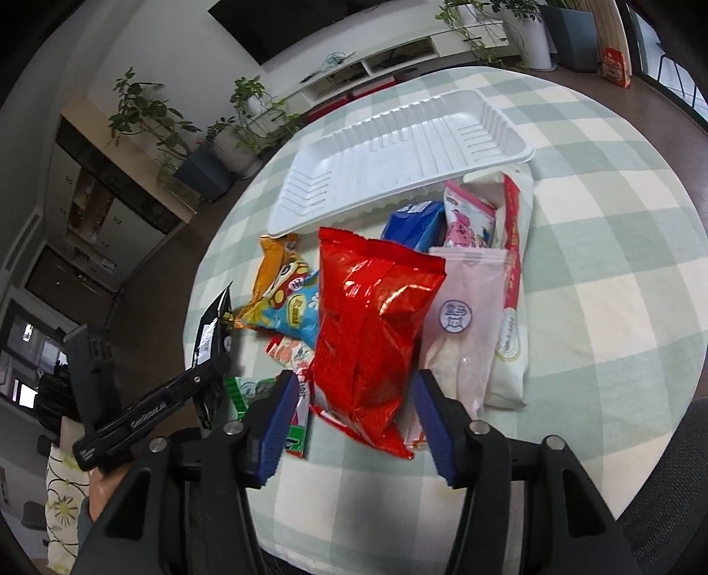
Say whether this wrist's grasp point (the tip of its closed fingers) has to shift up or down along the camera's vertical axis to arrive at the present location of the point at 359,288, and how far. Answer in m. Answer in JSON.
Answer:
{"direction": "up", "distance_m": 0.045}

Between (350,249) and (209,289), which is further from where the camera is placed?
(209,289)

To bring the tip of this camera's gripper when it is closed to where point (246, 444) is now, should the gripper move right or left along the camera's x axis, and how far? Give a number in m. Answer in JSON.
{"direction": "left", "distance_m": 0.033}

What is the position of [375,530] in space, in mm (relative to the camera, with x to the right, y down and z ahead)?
(12, 136, 123)

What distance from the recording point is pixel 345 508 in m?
0.139

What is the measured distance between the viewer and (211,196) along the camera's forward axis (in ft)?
7.182

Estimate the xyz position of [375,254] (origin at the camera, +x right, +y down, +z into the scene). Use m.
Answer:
(0.009, -0.024, 0.124)

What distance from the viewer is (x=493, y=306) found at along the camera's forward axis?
4.04 inches

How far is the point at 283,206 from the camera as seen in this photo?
0.989ft

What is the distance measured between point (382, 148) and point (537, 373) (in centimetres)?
31.3

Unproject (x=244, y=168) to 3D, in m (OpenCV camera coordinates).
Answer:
(-0.956, -1.187, 1.970)

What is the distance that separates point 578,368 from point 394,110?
1.199ft

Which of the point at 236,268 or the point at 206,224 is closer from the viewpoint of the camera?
the point at 236,268

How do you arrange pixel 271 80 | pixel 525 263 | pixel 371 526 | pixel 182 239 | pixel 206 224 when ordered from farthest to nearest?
1. pixel 182 239
2. pixel 206 224
3. pixel 271 80
4. pixel 525 263
5. pixel 371 526

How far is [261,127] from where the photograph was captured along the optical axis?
1679mm

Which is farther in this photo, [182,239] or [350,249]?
[182,239]

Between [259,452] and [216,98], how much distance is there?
2.560 metres

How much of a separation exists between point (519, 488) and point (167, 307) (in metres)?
2.322

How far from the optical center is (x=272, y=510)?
0.159 meters

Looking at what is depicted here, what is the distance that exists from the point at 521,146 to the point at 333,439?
0.279 meters

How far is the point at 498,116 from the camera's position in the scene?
0.656 ft

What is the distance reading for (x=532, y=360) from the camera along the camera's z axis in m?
0.132

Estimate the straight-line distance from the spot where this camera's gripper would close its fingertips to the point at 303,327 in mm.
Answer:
72

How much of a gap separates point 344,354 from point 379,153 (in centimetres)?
28.6

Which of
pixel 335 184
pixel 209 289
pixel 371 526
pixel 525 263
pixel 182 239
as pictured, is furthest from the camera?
pixel 182 239

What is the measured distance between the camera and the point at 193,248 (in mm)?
2008

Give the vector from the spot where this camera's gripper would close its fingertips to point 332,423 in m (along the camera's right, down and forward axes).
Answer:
(-0.016, 0.041, 0.039)
